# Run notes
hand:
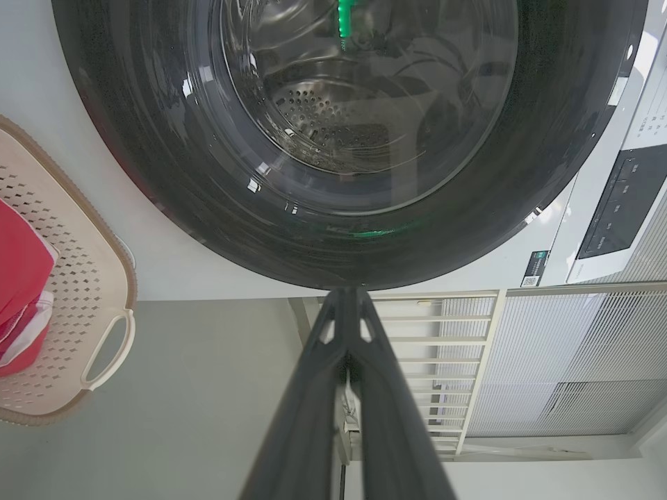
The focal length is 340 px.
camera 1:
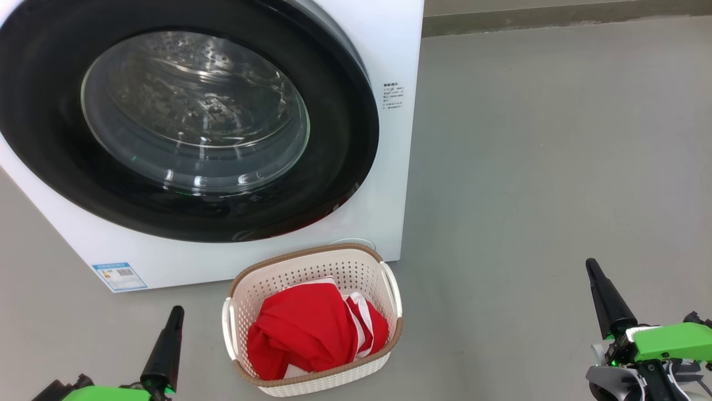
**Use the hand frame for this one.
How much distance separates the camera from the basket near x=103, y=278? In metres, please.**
~0.460 m

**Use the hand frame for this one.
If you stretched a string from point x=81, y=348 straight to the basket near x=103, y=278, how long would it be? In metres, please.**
~0.100 m

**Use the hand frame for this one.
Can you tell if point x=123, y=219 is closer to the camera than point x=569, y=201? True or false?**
false

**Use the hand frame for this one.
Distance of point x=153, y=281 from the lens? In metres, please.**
~0.491 m

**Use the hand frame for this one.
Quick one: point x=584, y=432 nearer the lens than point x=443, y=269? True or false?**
false

